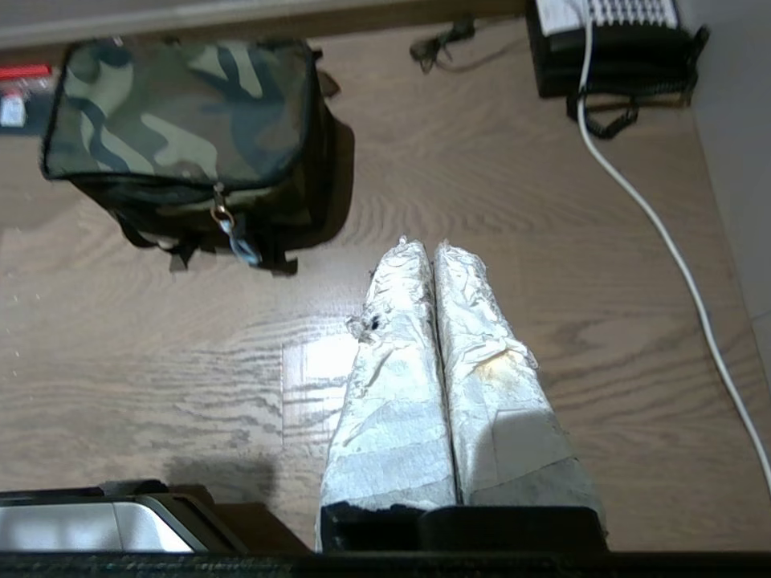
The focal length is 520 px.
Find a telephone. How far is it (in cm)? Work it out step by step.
Pixel: (645, 49)
Endpoints: (535, 69), (695, 69)
Apparent size = 695 - 535 = 160 px
Physical size ≈ 21.6 cm
Distance from the camera = focal length * physical size / apparent size = 520 * 21.6 / 160 = 70.2 cm
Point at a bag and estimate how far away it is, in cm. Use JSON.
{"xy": [188, 137], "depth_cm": 59.1}
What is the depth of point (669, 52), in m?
0.699
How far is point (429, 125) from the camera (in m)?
0.768
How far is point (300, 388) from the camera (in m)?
0.673
